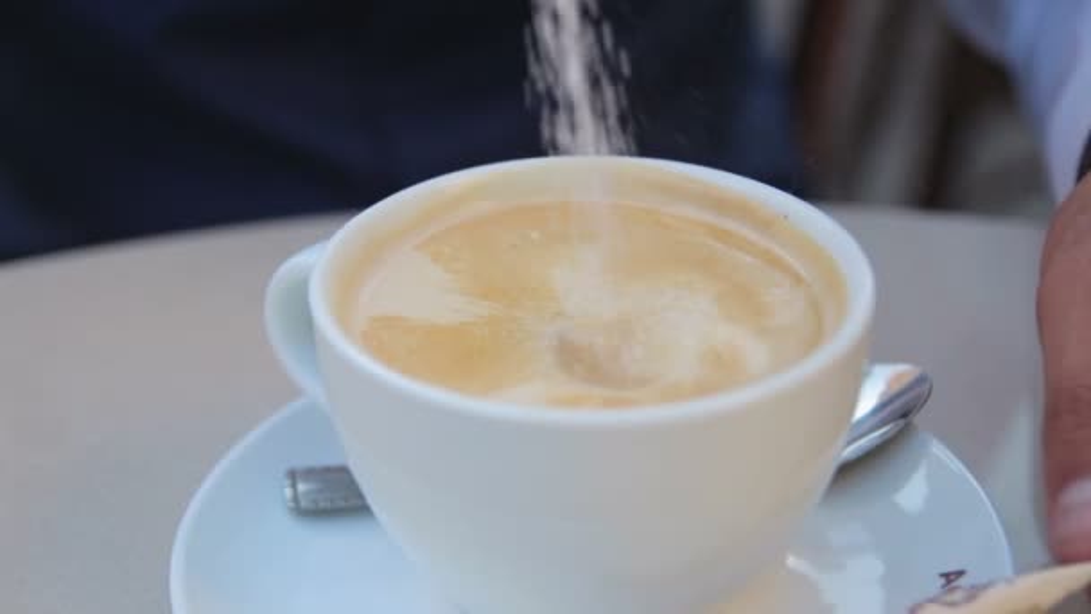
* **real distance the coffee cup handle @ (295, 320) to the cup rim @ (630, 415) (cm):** 9
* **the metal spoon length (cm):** 13
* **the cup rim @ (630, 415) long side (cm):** 10
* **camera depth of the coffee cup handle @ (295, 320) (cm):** 36
